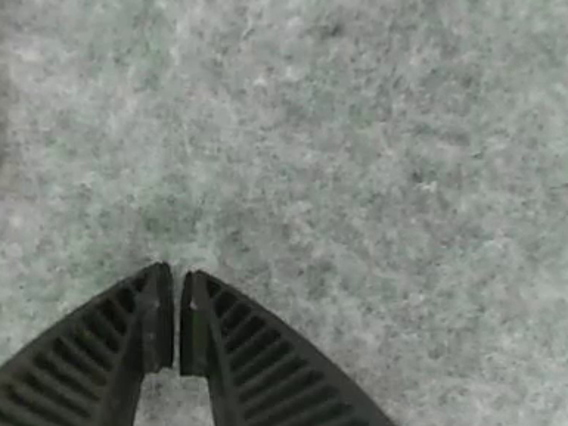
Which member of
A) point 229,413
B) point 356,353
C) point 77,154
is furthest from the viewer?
point 356,353

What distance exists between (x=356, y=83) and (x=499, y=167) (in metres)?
0.034

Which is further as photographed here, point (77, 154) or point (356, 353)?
point (356, 353)

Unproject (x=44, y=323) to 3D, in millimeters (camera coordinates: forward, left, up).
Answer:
(119, 43, -20)

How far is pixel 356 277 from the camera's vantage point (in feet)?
0.438

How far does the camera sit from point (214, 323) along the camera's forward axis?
0.354 ft

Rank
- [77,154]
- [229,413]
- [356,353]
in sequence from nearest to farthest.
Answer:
[229,413]
[77,154]
[356,353]

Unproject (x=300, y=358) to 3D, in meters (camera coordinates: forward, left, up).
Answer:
(0.102, -0.002, -0.022)

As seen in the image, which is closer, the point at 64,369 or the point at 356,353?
the point at 64,369

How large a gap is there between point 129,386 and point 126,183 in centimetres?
3.6

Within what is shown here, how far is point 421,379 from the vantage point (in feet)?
0.463

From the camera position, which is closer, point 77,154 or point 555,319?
point 77,154

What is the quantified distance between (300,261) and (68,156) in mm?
48

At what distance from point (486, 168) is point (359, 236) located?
0.029m

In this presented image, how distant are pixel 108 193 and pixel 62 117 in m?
0.016

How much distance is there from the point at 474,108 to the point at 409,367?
0.173 feet

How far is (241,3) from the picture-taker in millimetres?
118

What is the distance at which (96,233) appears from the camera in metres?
0.118

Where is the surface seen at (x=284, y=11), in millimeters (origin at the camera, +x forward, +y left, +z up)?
(121, 0, 37)

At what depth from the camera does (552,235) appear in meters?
0.143

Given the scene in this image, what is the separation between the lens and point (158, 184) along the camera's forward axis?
0.120m

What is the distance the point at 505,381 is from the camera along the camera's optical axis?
0.146m

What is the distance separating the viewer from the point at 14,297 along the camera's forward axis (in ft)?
0.380
